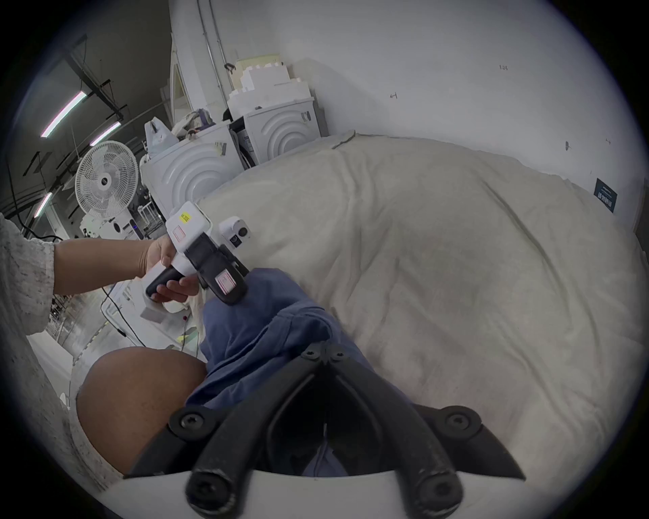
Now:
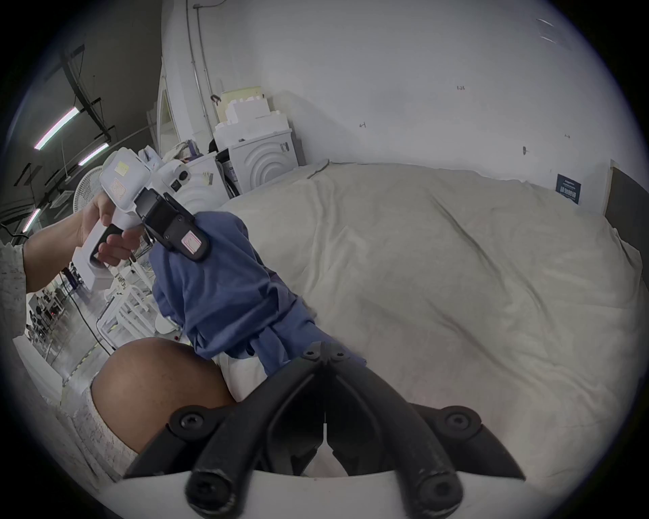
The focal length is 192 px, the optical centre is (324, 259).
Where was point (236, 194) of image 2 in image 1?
[252, 164]
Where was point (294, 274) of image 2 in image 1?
[320, 267]
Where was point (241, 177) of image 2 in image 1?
[257, 147]
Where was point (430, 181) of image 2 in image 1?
[474, 162]
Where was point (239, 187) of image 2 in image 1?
[254, 157]
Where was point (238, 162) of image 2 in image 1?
[254, 130]
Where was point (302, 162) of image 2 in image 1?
[324, 133]
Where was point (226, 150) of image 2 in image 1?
[241, 118]
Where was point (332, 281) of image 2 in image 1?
[375, 283]
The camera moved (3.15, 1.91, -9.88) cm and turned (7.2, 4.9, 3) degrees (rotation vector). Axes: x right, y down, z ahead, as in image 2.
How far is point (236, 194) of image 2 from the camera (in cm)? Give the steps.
In image 1: (252, 164)
Lens distortion: too large to triangulate
Estimated depth ≈ 122.1 cm
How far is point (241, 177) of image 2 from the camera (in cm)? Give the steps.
In image 1: (257, 147)
Lens distortion: too large to triangulate
Estimated depth ≈ 115.5 cm
